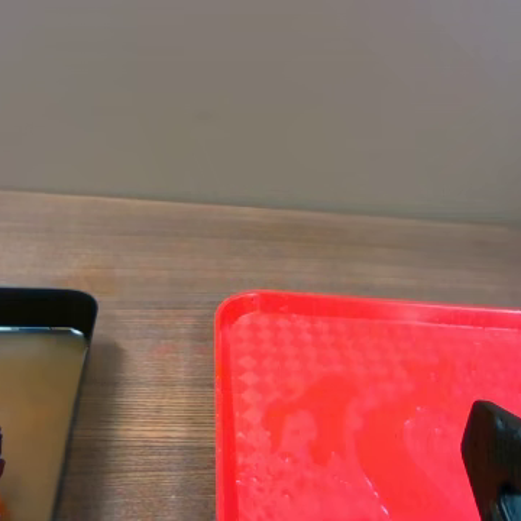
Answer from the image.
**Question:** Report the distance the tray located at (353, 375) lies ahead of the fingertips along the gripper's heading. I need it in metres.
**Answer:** about 0.218 m

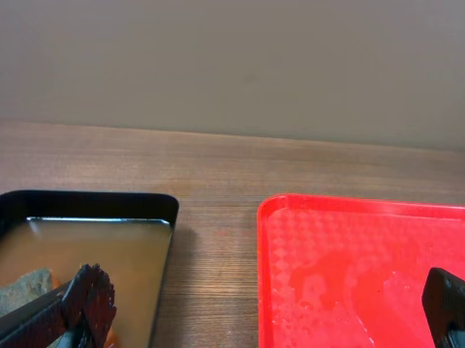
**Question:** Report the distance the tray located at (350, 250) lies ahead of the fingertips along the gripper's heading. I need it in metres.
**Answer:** about 0.217 m

